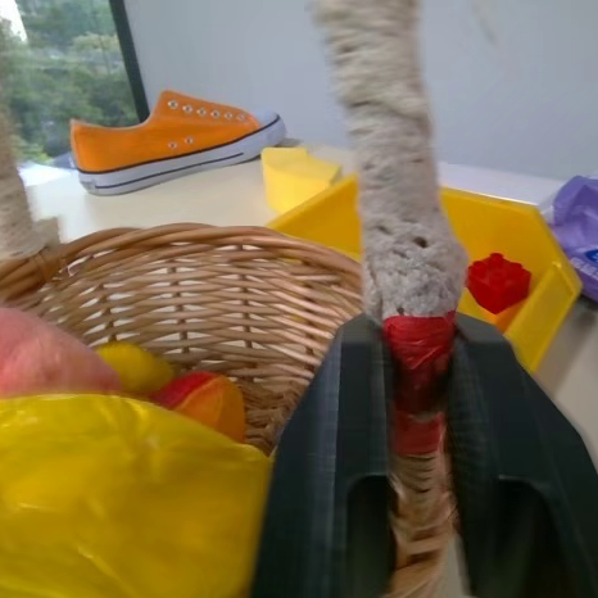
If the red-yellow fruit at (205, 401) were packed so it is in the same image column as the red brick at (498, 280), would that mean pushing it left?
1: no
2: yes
1: no
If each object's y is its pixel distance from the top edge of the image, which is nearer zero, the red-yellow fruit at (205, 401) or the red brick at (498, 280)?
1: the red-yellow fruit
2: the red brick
2: the red brick
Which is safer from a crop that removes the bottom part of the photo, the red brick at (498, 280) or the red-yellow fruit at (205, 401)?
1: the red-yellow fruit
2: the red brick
2: the red brick
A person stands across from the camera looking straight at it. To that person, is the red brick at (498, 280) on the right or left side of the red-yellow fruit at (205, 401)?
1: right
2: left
2: left
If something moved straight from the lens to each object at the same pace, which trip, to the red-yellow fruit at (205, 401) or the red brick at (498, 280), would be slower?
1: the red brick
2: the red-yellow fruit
1: the red brick
